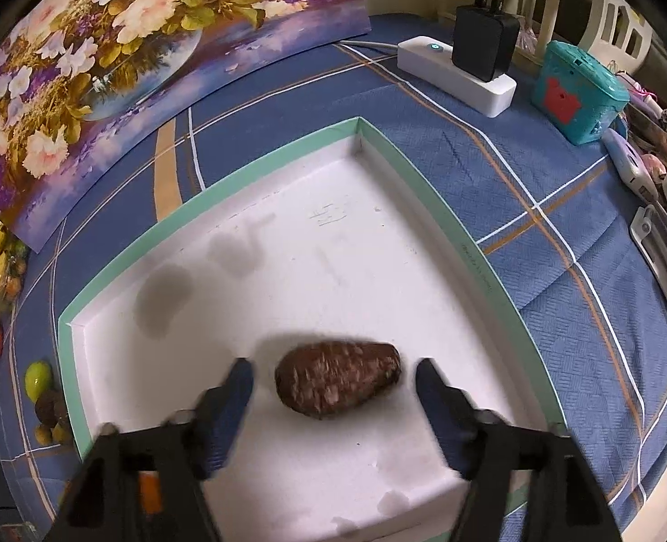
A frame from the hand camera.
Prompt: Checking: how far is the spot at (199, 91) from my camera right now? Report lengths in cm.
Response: roughly 24.6 cm

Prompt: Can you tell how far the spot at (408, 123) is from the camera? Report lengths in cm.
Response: roughly 18.6 cm

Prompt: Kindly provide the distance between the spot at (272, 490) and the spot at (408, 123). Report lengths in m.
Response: roughly 0.261 m

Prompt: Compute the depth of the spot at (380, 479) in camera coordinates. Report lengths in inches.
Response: roughly 4.3 in

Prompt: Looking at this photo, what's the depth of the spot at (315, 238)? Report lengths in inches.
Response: roughly 6.3 in

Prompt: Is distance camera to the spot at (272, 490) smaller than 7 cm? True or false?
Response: false

